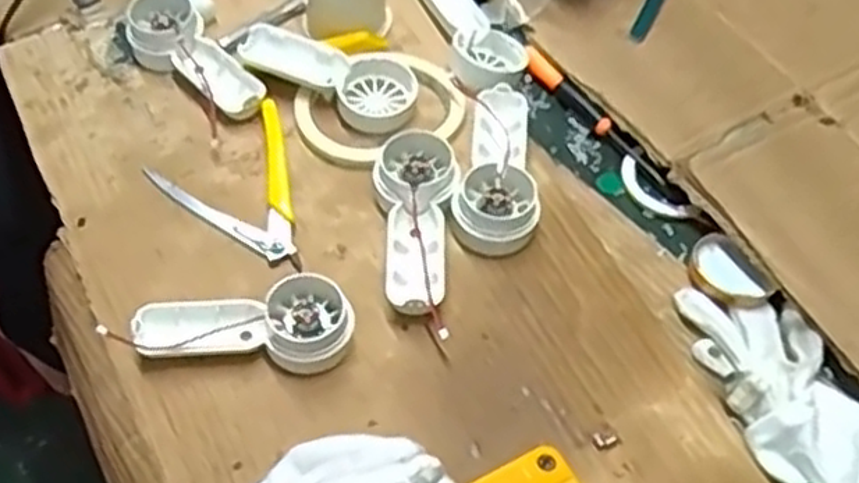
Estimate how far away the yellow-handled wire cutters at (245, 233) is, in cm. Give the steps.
Edge pixels: (266, 96), (267, 262)
True size ≈ 9.6 cm
Size in pixels = √((267 − 266)² + (262 − 96)²) = 166 px
Focal length ≈ 920 px
Depth = focal length × true size / size in pixels = 920 × 9.6 / 166 = 53.2 cm
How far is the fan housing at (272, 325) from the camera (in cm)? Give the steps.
Edge pixels: (130, 324), (354, 324)
True size ≈ 11.7 cm
Size in pixels = 354 − 130 = 224 px
Depth = focal length × true size / size in pixels = 920 × 11.7 / 224 = 48.1 cm
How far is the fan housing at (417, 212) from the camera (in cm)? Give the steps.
Edge pixels: (420, 129), (400, 314)
True size ≈ 10.2 cm
Size in pixels = √((420 − 400)² + (314 − 129)²) = 186 px
Depth = focal length × true size / size in pixels = 920 × 10.2 / 186 = 50.5 cm
